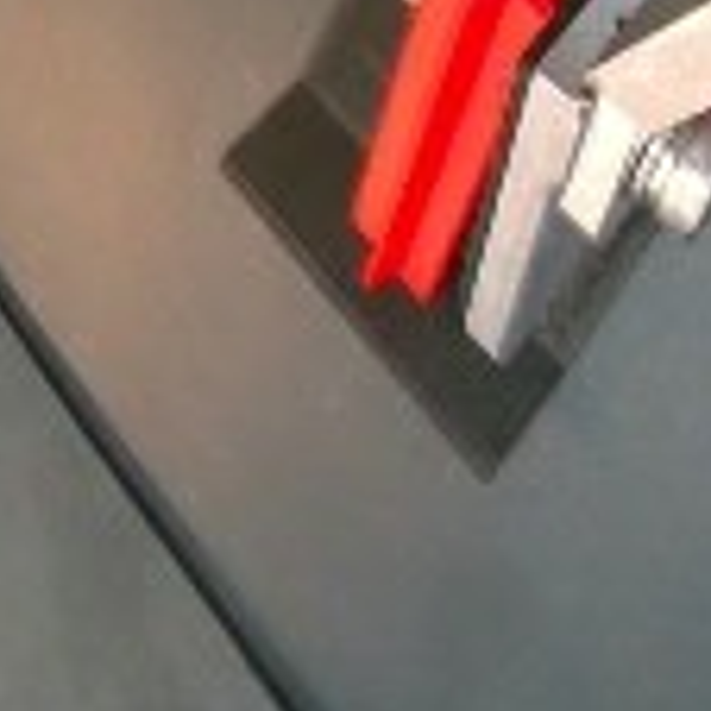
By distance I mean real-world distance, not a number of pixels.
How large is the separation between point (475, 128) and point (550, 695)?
0.16 meters

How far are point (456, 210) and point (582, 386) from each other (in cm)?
7.2

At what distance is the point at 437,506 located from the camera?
36.2 cm

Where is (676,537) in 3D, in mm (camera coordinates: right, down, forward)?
(101, 43, 333)

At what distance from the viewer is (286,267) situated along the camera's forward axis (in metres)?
0.37

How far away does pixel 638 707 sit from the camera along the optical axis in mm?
346

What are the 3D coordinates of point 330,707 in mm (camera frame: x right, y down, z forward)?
(-11, 101, 391)

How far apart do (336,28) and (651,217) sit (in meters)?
0.12

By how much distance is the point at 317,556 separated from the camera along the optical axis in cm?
38.4

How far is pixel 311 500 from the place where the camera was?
1.250ft

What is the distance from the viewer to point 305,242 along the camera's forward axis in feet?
1.08

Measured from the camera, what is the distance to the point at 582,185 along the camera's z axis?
10.8 centimetres

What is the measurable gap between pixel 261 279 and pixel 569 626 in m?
0.14

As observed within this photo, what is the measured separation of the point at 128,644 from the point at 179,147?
0.15m

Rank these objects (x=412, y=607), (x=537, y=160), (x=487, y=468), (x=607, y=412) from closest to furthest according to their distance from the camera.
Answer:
1. (x=537, y=160)
2. (x=487, y=468)
3. (x=607, y=412)
4. (x=412, y=607)

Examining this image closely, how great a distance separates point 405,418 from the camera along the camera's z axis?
0.36 m

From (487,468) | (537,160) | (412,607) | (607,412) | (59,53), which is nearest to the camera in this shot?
(537,160)

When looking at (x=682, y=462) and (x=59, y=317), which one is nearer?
(x=682, y=462)

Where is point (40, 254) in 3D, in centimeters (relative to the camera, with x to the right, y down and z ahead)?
(-13.7, -3.3, 41.5)

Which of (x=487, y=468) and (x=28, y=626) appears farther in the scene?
(x=28, y=626)

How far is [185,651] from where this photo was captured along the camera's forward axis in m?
0.39

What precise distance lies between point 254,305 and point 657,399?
14.5 cm

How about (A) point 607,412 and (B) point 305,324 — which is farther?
(B) point 305,324
